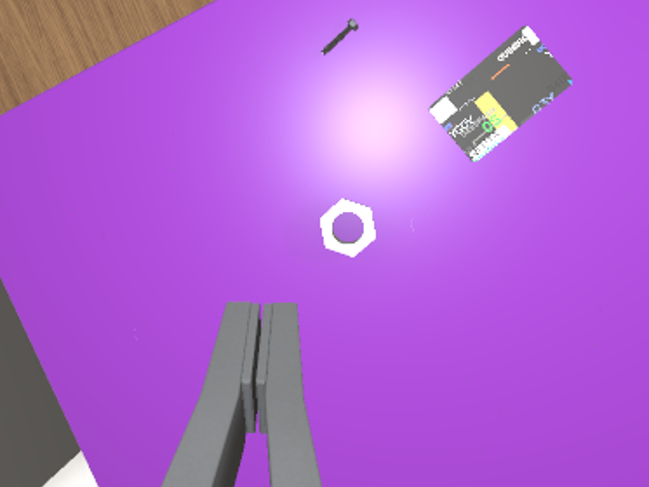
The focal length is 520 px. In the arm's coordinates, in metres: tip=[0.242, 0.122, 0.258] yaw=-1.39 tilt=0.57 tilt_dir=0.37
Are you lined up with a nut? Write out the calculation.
Nut: pixel (347, 246)
Spot straight below the gripper: (336, 231)
Error right in the picture ≈ 0.010 m
Error up in the picture ≈ -0.009 m
Picture right, in the arm's axes = (cos(yaw), sin(yaw)) = (cos(-1.39), sin(-1.39)) = (0.180, -0.984)
Picture up, in the arm's axes = (-sin(yaw), cos(yaw)) = (0.984, 0.180)
Move = error right × picture right + error up × picture up = 0.010 × (0.180, -0.984) + (-0.009) × (0.984, 0.180) = (-0.007, -0.011) m
Target = tip + move = (0.242, 0.122) + (-0.007, -0.011) = (0.235, 0.111) m
Length of the move = √((-0.007)² + (-0.011)²) = 0.013 m
Lined up (within 0.02 m)? 0.013 < 0.02, so yes
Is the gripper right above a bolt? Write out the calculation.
Bolt: pixel (341, 35)
Spot straight below the gripper: (336, 231)
Error right in the picture ≈ -0.001 m
Error up in the picture ≈ 0.146 m
Picture right, in the arm's axes = (cos(yaw), sin(yaw)) = (cos(-1.39), sin(-1.39)) = (0.180, -0.984)
Picture up, in the arm's axes = (-sin(yaw), cos(yaw)) = (0.984, 0.180)
Move = error right × picture right + error up × picture up = -0.001 × (0.180, -0.984) + 0.146 × (0.984, 0.180) = (0.143, 0.027) m
Target = tip + move = (0.242, 0.122) + (0.143, 0.027) = (0.385, 0.149) m
Length of the move = √(0.143² + 0.027²) = 0.146 m
Lined up (within 0.02 m)? 0.146 ≥ 0.02, so no
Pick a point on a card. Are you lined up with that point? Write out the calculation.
Card: pixel (500, 94)
Spot straight below the gripper: (336, 231)
Error right in the picture ≈ 0.114 m
Error up in the picture ≈ 0.103 m
Picture right, in the arm's axes = (cos(yaw), sin(yaw)) = (cos(-1.39), sin(-1.39)) = (0.180, -0.984)
Picture up, in the arm's axes = (-sin(yaw), cos(yaw)) = (0.984, 0.180)
Move = error right × picture right + error up × picture up = 0.114 × (0.180, -0.984) + 0.103 × (0.984, 0.180) = (0.122, -0.094) m
Target = tip + move = (0.242, 0.122) + (0.122, -0.094) = (0.364, 0.028) m
Length of the move = √(0.122² + (-0.094)²) = 0.154 m
Lined up (within 0.02 m)? 0.154 ≥ 0.02, so no
